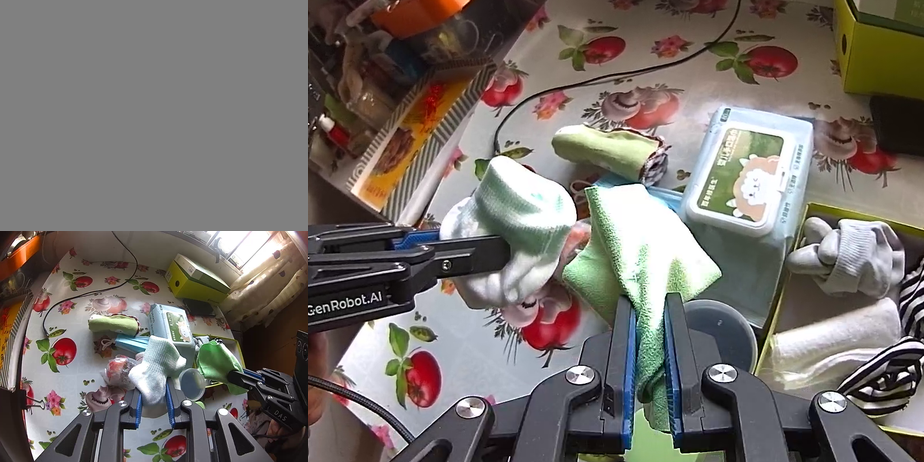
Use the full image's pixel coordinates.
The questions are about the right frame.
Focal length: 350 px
Q1. Sanity check: how long is the rolled green cloth at x=606, y=150 really (cm)?
A1. 11.7

Q2. I'm trying to tell which is farther from the camera, the rolled green cloth at x=606, y=150 or the green towel at x=640, y=248.
A2. rolled green cloth

Q3. How do the tomato-print tablecloth at x=681, y=12 and the grey sock at x=853, y=254 compare, which is closer to the camera?
A3. grey sock

Q4. So how far is the rolled green cloth at x=606, y=150 from the tomato-print tablecloth at x=681, y=12 (cm)?
A4. 33.0

